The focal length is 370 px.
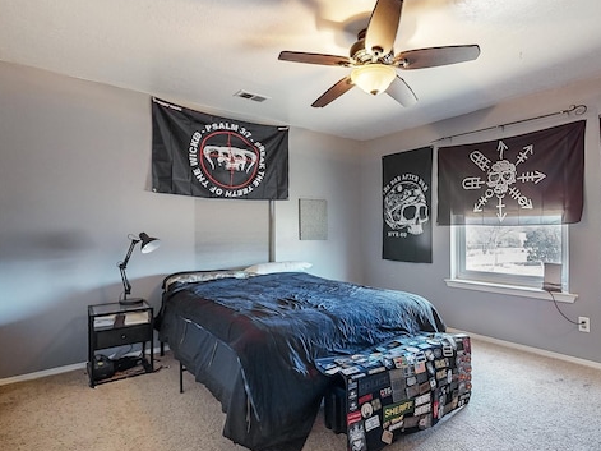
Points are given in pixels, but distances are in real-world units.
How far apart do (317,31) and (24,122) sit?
2.38 metres

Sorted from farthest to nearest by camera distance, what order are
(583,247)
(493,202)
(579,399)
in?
(493,202)
(583,247)
(579,399)

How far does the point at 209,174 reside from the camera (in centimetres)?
384

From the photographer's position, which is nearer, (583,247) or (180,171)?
(583,247)

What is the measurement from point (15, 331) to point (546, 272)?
4.47 m

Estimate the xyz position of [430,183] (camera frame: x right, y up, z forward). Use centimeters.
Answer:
(154, 49, 424)

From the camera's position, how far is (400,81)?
2446mm

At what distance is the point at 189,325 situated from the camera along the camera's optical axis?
8.77 ft

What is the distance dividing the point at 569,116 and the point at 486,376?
234 cm

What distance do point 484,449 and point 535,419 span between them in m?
0.53

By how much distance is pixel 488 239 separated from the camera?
12.5ft

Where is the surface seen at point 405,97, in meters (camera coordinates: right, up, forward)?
(0.78, 0.94, 2.68)

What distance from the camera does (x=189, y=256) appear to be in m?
3.77

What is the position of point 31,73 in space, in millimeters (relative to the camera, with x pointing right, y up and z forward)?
(-2096, 1188, 3039)

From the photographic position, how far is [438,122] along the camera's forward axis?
4.19 m

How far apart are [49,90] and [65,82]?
0.47ft

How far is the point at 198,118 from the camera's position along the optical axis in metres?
3.77

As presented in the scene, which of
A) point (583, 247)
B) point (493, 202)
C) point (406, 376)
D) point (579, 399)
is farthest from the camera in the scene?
point (493, 202)

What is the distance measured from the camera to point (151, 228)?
3.56 metres

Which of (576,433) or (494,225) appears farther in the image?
(494,225)

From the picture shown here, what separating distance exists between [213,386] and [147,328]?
1076 mm

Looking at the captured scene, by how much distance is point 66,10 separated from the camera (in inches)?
88.9
